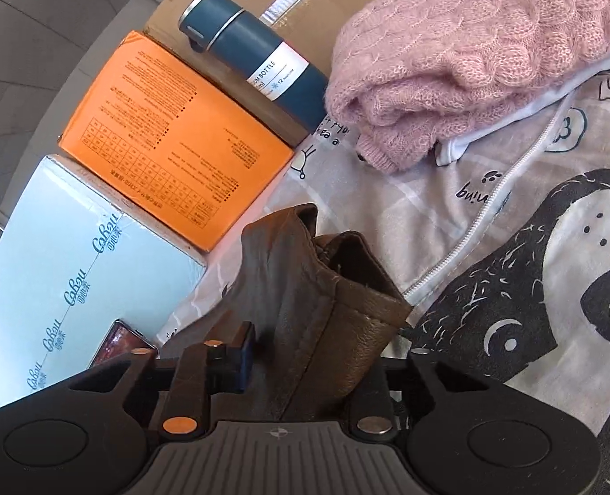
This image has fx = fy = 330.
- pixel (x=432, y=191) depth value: 6.9 inches
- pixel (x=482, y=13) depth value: 5.0 inches
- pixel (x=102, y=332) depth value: 15.3 inches
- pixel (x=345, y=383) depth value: 2.6 inches
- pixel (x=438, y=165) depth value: 7.2 inches
